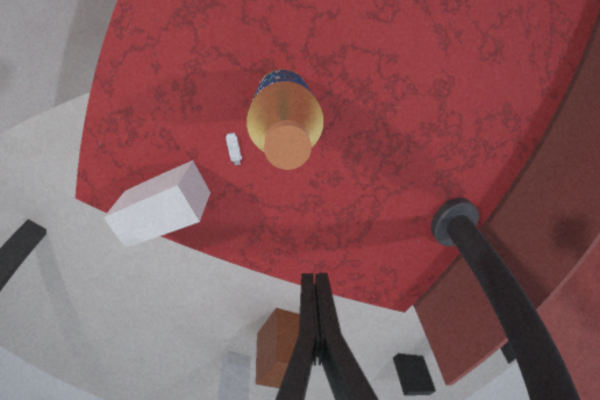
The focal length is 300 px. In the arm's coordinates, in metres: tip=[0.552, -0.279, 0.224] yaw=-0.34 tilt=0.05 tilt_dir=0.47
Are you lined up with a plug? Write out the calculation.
Plug: at (234, 148)
Going straight down, the gripper lands at: (288, 116)
Error right in the image ≈ -0.071 m
Error up in the image ≈ -0.039 m
Image right, in the arm's axes = (cos(yaw), sin(yaw)) = (cos(-0.34), sin(-0.34)) = (0.943, -0.333)
Image up, in the arm's axes = (-sin(yaw), cos(yaw)) = (0.333, 0.943)
Move = error right · image right + error up · image up = -0.071 · (0.943, -0.333) + (-0.039) · (0.333, 0.943) = (-0.080, -0.013) m
Goal = tip + move = (0.552, -0.279) + (-0.080, -0.013) = (0.472, -0.292) m
Distance to move = √((-0.080)² + (-0.013)²) = 0.081 m
Lined up (within 0.02 m)? 0.081 ≥ 0.02, so no
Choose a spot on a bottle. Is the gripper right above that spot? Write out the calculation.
Bottle: at (281, 106)
Going straight down, the gripper lands at: (288, 116)
Error right in the image ≈ -0.010 m
Error up in the image ≈ 0.050 m
Image right, in the arm's axes = (cos(yaw), sin(yaw)) = (cos(-0.34), sin(-0.34)) = (0.943, -0.333)
Image up, in the arm's axes = (-sin(yaw), cos(yaw)) = (0.333, 0.943)
Move = error right · image right + error up · image up = -0.010 · (0.943, -0.333) + 0.050 · (0.333, 0.943) = (0.007, 0.050) m
Goal = tip + move = (0.552, -0.279) + (0.007, 0.050) = (0.559, -0.229) m
Distance to move = √(0.007² + 0.050²) = 0.050 m
Lined up (within 0.02 m)? 0.050 ≥ 0.02, so no
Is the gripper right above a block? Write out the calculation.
Block: at (159, 205)
Going straight down, the gripper lands at: (288, 116)
Error right in the image ≈ -0.161 m
Error up in the image ≈ -0.082 m
Image right, in the arm's axes = (cos(yaw), sin(yaw)) = (cos(-0.34), sin(-0.34)) = (0.943, -0.333)
Image up, in the arm's axes = (-sin(yaw), cos(yaw)) = (0.333, 0.943)
Move = error right · image right + error up · image up = -0.161 · (0.943, -0.333) + (-0.082) · (0.333, 0.943) = (-0.179, -0.024) m
Goal = tip + move = (0.552, -0.279) + (-0.179, -0.024) = (0.373, -0.303) m
Distance to move = √((-0.179)² + (-0.024)²) = 0.181 m
Lined up (within 0.02 m)? 0.181 ≥ 0.02, so no
